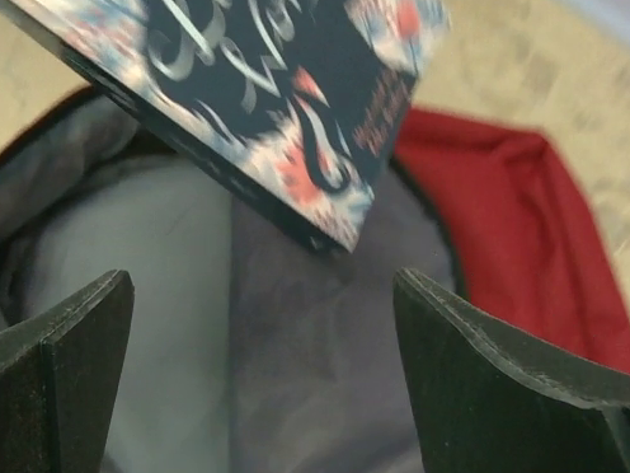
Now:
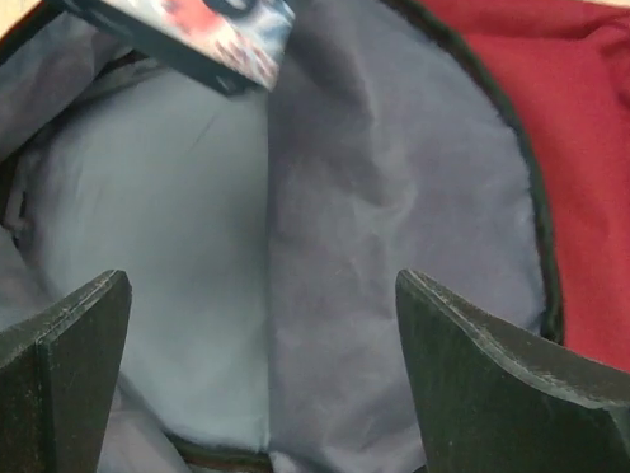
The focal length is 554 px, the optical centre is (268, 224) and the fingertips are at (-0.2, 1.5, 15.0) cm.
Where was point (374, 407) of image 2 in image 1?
[323, 462]
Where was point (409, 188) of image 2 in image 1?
[351, 272]
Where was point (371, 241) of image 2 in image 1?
[318, 317]
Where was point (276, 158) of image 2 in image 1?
[238, 244]
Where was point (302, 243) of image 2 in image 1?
[260, 319]
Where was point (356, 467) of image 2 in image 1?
out of view
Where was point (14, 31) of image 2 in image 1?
[32, 129]
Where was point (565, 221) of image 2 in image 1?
[481, 299]
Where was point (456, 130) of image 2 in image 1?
[390, 223]
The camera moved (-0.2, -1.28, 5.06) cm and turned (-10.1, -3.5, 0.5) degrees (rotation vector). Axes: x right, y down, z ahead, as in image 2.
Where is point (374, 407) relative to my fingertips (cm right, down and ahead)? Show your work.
In image 1: (323, 462)
Lens distortion: small
With the camera's turn undone = (323, 462) rotated by (10.1, 3.5, -0.5) degrees = (355, 354)
Parallax in y = 354 - 407 = -53 px
Pixels from centre = 354 - 224 = 130 px
Depth = (focal length × move down - pixels from centre × move ahead) / parallax = (554 × (-1.28) - 130 × 5.06) / (-53) = (-709.12 - 657.8) / (-53) = -1366.92 / (-53) = 25.8 cm
Right of the camera = (x - centre x) × depth / focal length = (374 - 268) × 25.8 / 554 = 4.9 cm
Down from the camera = (y - centre y) × depth / focal length = (407 - 224) × 25.8 / 554 = 8.5 cm
Offset = (right, down, depth) - fingertips = (4.9, 8.5, 25.8) - (-0.2, 1.5, 15.0) = (5.1, 7.0, 10.8) cm
Is that point where the fingertips would close? no
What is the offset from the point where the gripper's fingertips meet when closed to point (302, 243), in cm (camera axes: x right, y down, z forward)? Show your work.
In image 1: (260, 319)
Lens distortion: small
With the camera's turn undone = (260, 319) rotated by (10.1, 3.5, -0.5) degrees = (294, 220)
Parallax in y = 220 - 243 = -23 px
Pixels from centre = 220 - 224 = -4 px
Depth = (focal length × move down - pixels from centre × move ahead) / parallax = (554 × (-1.28) - (-4) × 5.06) / (-23) = (-709.12 - (-20.24)) / (-23) = -688.88 / (-23) = 30.0 cm
Right of the camera = (x - centre x) × depth / focal length = (302 - 268) × 30.0 / 554 = 1.8 cm
Down from the camera = (y - centre y) × depth / focal length = (243 - 224) × 30.0 / 554 = 1.0 cm
Offset = (right, down, depth) - fingertips = (1.8, 1.0, 30.0) - (-0.2, 1.5, 15.0) = (2.0, -0.5, 15.0) cm
Is that point where the fingertips would close? no
